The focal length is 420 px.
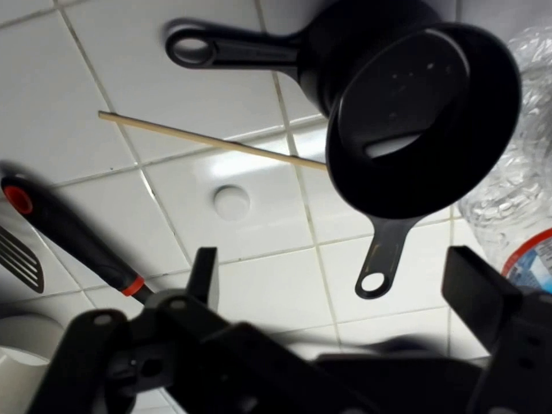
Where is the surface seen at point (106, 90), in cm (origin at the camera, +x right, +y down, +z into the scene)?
(-11.1, -7.6, 27.0)

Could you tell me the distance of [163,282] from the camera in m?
0.386

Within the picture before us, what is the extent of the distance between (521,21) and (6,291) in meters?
0.461

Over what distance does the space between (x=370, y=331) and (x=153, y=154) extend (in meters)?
0.282

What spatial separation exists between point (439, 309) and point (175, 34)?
1.118 ft

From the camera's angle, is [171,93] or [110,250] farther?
[110,250]

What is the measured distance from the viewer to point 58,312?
0.407 meters

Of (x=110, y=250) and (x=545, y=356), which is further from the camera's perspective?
(x=110, y=250)

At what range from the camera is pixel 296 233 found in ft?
1.154

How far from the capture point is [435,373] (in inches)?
3.65

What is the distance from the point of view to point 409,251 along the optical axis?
1.206 ft

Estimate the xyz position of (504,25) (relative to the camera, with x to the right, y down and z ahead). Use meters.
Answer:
(0.134, -0.107, 0.257)

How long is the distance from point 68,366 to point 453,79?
0.229 meters

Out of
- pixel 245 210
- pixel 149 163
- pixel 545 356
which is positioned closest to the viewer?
pixel 545 356

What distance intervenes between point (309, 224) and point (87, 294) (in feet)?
0.729

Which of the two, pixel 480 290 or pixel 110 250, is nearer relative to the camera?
pixel 480 290

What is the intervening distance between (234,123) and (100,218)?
0.141 meters

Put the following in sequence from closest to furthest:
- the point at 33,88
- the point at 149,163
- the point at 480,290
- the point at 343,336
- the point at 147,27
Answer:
the point at 480,290 → the point at 147,27 → the point at 33,88 → the point at 149,163 → the point at 343,336

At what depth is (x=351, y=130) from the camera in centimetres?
25.7

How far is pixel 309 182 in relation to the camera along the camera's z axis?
32.1 cm

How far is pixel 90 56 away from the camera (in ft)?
0.841

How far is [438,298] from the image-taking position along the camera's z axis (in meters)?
0.407

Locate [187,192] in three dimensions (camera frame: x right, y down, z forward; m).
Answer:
(-0.068, -0.011, 0.322)
